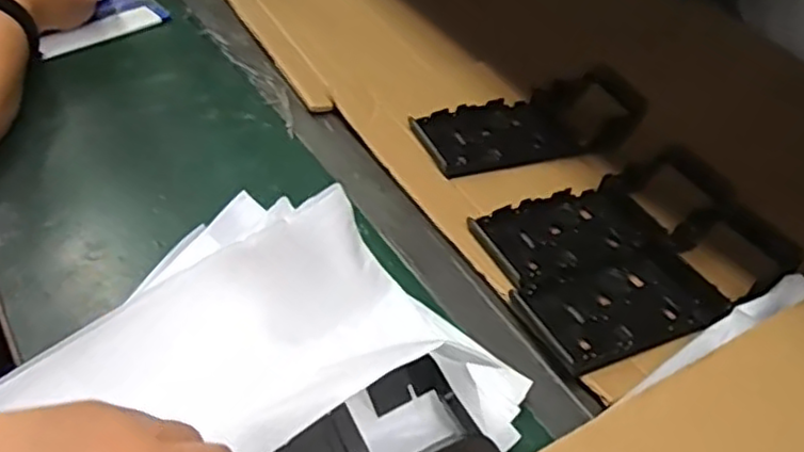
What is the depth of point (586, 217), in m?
0.562
